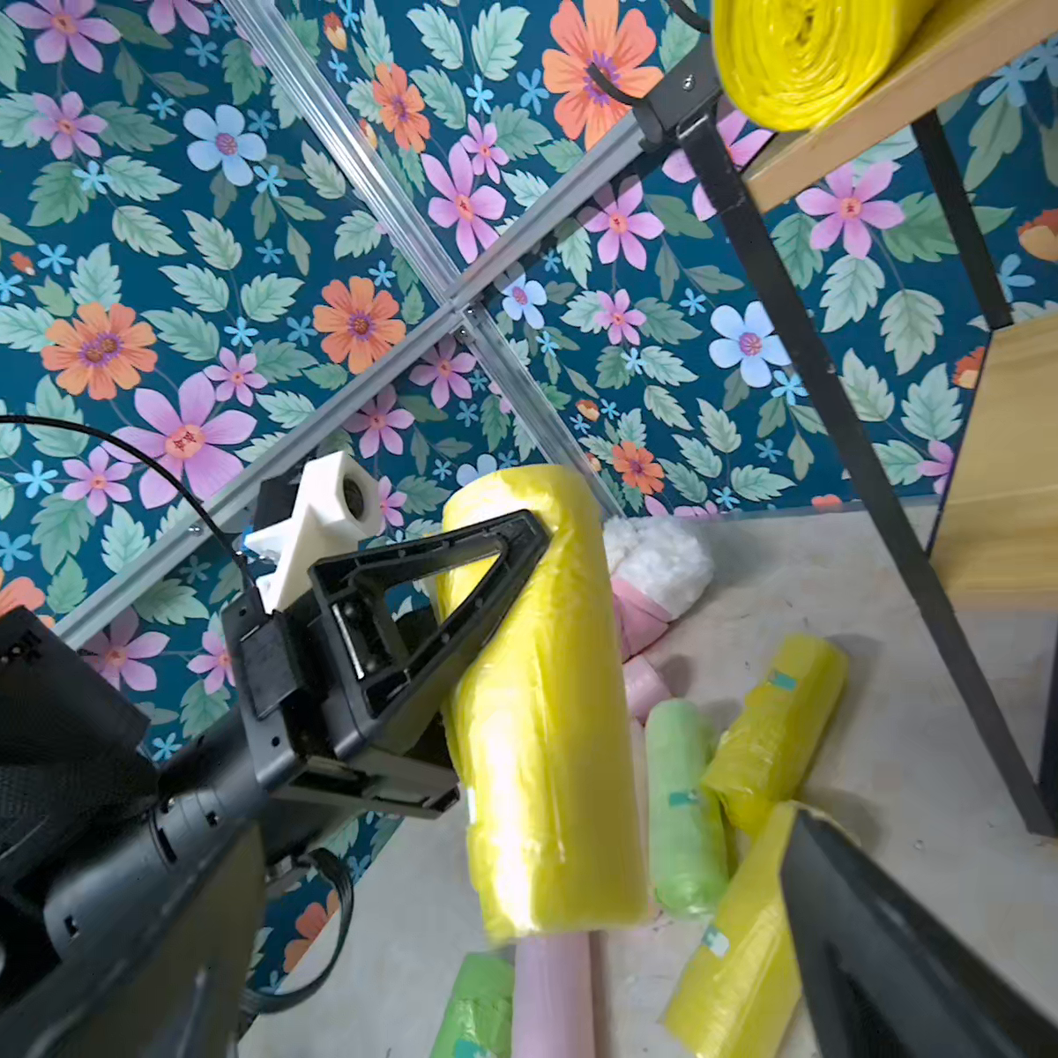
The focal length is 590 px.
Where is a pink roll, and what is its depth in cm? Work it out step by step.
Pixel: (552, 960)
Edge pixels: (515, 995), (592, 995)
Span in pixels = 592 - 515 = 77 px
True span ≈ 4.8 cm
Depth = focal length · true span / span in pixels = 590 · 4.8 / 77 = 36.8 cm
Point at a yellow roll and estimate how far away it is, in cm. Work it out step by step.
Pixel: (534, 714)
Edge pixels: (445, 713), (623, 691)
Span in pixels = √((623 - 445)² + (713 - 691)²) = 179 px
True span ≈ 5.4 cm
Depth = focal length · true span / span in pixels = 590 · 5.4 / 179 = 17.8 cm
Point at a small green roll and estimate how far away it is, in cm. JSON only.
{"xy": [687, 835], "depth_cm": 38.5}
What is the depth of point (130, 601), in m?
0.609
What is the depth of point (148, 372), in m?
0.661
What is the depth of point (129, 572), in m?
0.611
